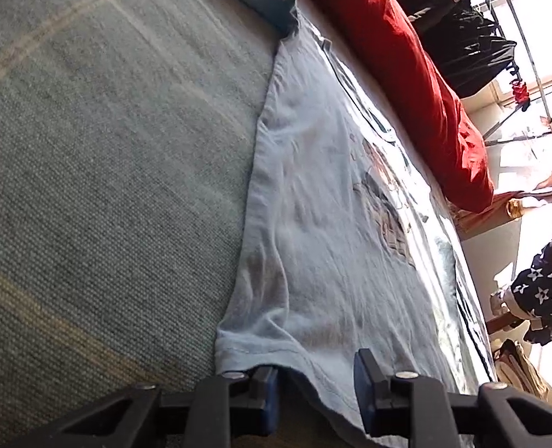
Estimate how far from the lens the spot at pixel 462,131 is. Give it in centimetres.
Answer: 111.8 centimetres
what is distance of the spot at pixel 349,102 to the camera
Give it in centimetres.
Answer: 51.2 centimetres
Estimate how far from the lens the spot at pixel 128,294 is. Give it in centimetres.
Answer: 11.6 centimetres
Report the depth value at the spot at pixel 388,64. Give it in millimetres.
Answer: 806 millimetres
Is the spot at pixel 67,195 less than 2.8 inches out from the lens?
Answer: no
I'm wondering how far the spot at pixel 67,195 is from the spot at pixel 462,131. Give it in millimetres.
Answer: 1211 millimetres
